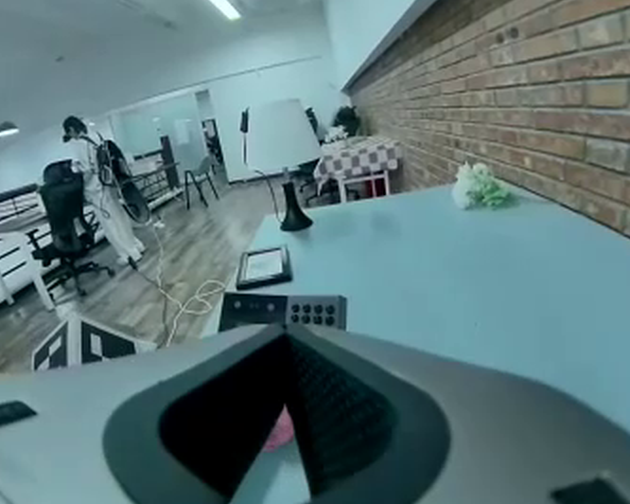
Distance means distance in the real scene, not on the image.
### Measure the straight-line distance from the spot at pixel (381, 10) to the spot at pixel (197, 169). Reply in plain English.
The Euclidean distance from the spot at pixel (381, 10) to the spot at pixel (197, 169) measures 346 cm.

### From where this photo was taken, how far away is the spot at pixel (360, 285)? Reply in plain English.
From where the picture was taken, the spot at pixel (360, 285) is about 53 cm away.

### In this image, which is closer: the spot at pixel (381, 10) or the spot at pixel (59, 33)? Reply in plain English.
Between the spot at pixel (381, 10) and the spot at pixel (59, 33), the lens is nearest to the spot at pixel (381, 10).

### Check which of the spot at pixel (292, 288) and the spot at pixel (69, 65) is farther from the camera. Reply in plain English.
From the camera's viewpoint, the farther of the spot at pixel (292, 288) and the spot at pixel (69, 65) is the spot at pixel (69, 65).

### Tell me the distance from the camera to the spot at pixel (142, 99). Reply in plain English.
Along the camera's viewing axis, the spot at pixel (142, 99) is 384 cm out.

### Are the camera and the spot at pixel (197, 169) more than 500 cm apart? (Y/N)
N.

### Measure how far the spot at pixel (59, 33) and the spot at pixel (69, 65) are from each other. Reply in plain English.
The distance separating the spot at pixel (59, 33) and the spot at pixel (69, 65) is roughly 107 cm.

